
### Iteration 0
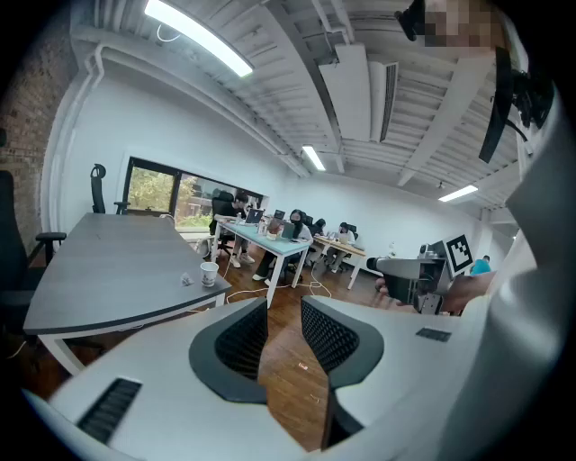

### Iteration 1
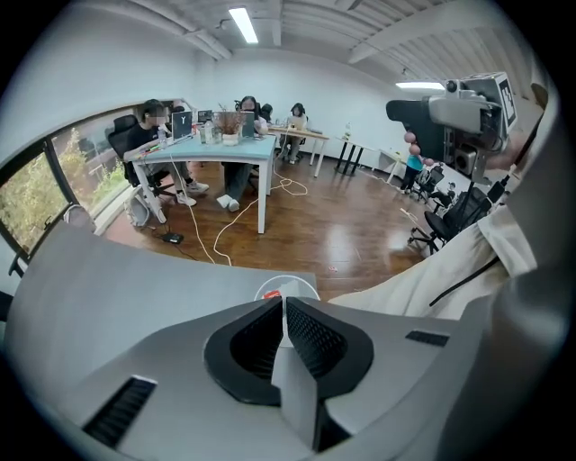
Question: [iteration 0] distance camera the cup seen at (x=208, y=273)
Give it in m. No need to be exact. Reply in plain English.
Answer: Around 0.5 m.

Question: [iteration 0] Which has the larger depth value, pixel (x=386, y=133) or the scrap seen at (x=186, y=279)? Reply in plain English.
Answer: The more distant is pixel (x=386, y=133).

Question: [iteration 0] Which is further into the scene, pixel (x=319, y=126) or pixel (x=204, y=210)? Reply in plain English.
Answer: Pixel (x=204, y=210) lies farther out.

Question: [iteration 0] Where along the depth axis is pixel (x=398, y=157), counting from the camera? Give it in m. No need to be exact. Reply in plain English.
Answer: 2.3 m, roughly.

